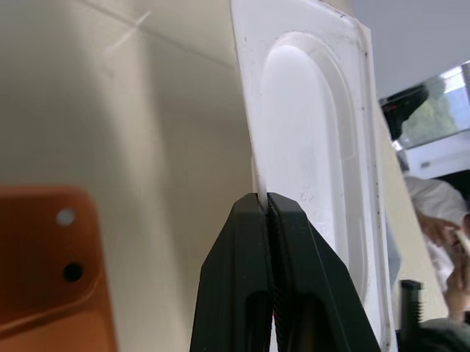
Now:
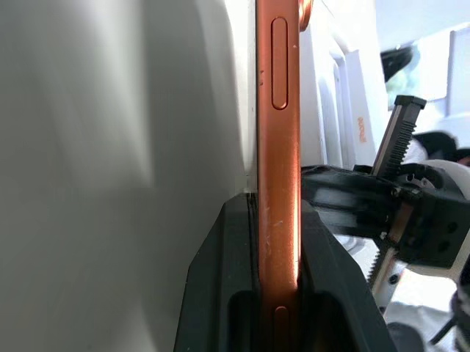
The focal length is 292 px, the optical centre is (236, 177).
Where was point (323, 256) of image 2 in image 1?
on the gripper
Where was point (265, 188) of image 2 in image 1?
moved
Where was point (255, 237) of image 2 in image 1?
on the gripper
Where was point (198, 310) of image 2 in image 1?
on the gripper
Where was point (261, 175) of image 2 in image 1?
moved
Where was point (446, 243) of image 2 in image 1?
out of view
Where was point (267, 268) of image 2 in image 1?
moved
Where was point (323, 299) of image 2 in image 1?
on the gripper
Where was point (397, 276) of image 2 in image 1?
out of view
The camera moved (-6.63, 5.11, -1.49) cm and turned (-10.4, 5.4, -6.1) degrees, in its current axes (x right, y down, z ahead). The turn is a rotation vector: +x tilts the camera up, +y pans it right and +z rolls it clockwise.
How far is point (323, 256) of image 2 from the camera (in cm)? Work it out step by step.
In image 1: it moves with the camera, so can't triangulate
Estimated depth ≈ 6.6 cm
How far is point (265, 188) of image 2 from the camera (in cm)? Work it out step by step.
In image 1: it moved, so can't triangulate
Estimated depth ≈ 6.2 cm
